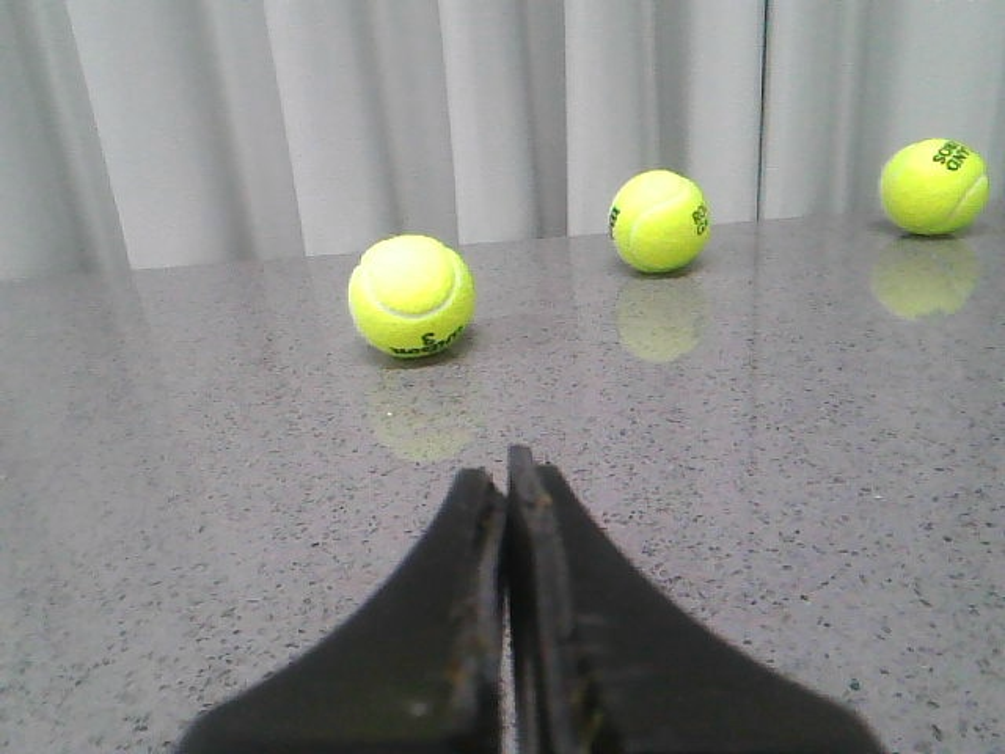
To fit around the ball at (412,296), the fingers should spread 6.8 centimeters.
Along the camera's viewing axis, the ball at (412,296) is 39.6 centimeters out.
